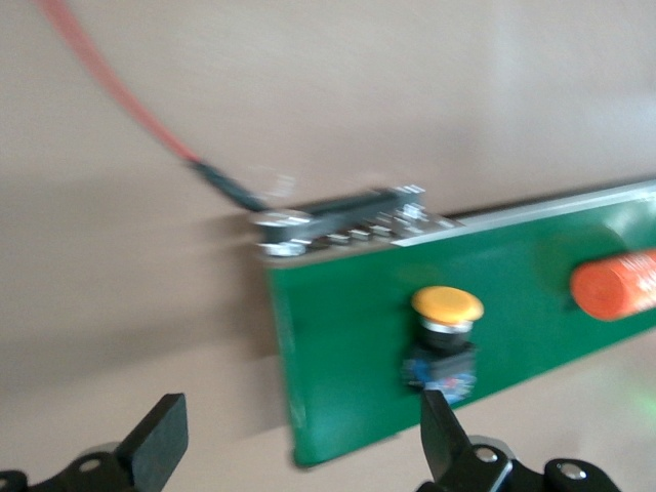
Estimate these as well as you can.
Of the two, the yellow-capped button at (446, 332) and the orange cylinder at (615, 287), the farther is the orange cylinder.
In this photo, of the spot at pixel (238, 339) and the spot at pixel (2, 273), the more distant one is the spot at pixel (238, 339).
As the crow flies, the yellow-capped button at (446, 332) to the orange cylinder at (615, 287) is 15.5 centimetres.
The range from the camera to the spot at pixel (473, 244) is 27.3 centimetres.
